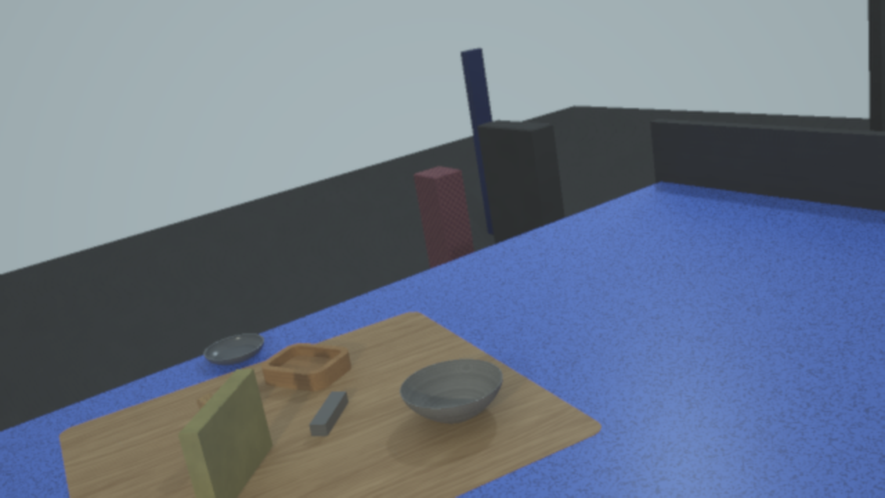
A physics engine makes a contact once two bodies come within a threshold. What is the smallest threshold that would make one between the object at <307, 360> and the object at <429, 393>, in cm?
11.8

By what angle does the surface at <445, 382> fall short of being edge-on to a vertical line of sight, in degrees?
44

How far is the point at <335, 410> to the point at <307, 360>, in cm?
14.4

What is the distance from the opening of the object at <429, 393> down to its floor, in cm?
2.9

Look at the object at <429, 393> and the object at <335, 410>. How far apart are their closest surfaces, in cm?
7.2

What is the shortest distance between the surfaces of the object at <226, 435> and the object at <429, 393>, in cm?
12.5

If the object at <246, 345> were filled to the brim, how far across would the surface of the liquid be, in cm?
6.8

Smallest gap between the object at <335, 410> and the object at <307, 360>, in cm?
3.9

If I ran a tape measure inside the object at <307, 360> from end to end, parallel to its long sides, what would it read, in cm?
7.1

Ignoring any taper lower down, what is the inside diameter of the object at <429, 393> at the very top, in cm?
9.4

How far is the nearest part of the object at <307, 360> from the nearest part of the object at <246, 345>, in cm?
5.0

